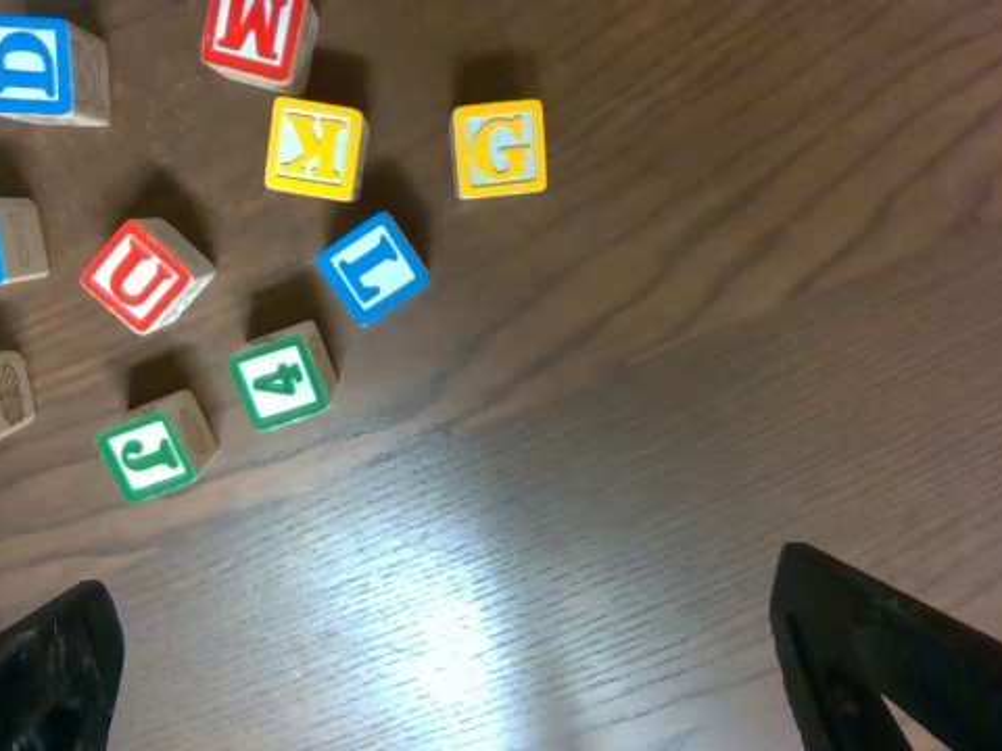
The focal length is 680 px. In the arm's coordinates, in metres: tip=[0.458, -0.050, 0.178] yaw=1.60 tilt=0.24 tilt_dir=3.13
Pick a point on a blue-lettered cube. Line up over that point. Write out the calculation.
Blue-lettered cube: pixel (374, 265)
Spot straight below the gripper: (420, 372)
Gap right in the picture ≈ -0.017 m
Gap up in the picture ≈ 0.045 m
Picture right, in the arm's axes = (cos(yaw), sin(yaw)) = (cos(1.60), sin(1.60)) = (-0.029, 1.000)
Picture up, in the arm's axes = (-sin(yaw), cos(yaw)) = (-1.000, -0.029)
Move = gap right × picture right + gap up × picture up = -0.017 × (-0.029, 1.000) + 0.045 × (-1.000, -0.029) = (-0.045, -0.018) m
Target = tip + move = (0.458, -0.050) + (-0.045, -0.018) = (0.413, -0.068) m
Length of the move = √((-0.045)² + (-0.018)²) = 0.048 m
Lined up to begin with (within 0.02 m)? 0.048 ≥ 0.02, so no
